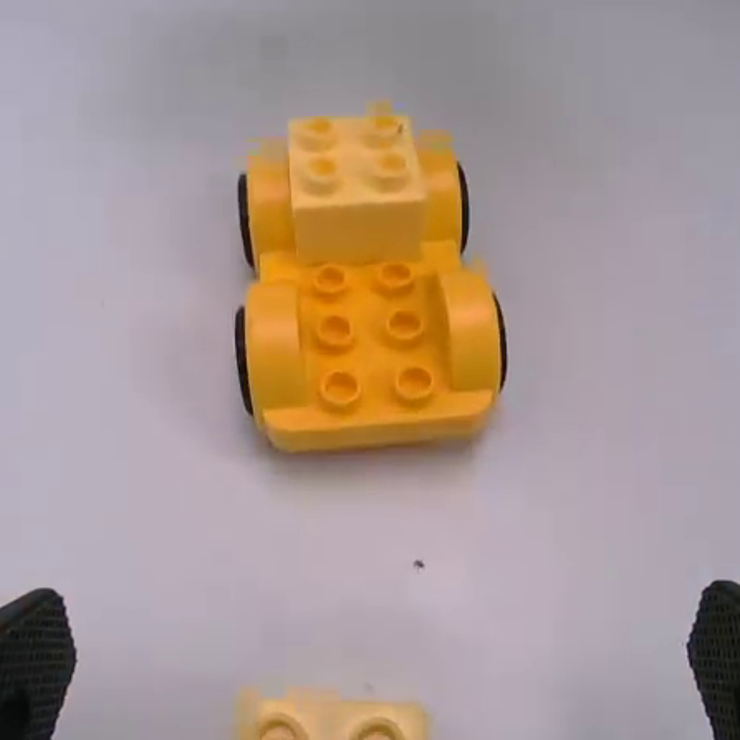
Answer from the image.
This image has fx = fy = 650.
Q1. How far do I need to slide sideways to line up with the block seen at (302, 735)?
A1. Left 1.3 cm

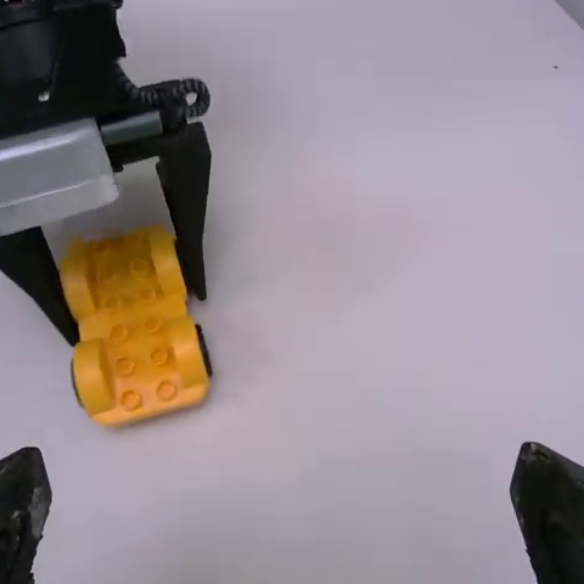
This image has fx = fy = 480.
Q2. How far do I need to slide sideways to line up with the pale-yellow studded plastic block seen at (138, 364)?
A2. Left 6.5 cm

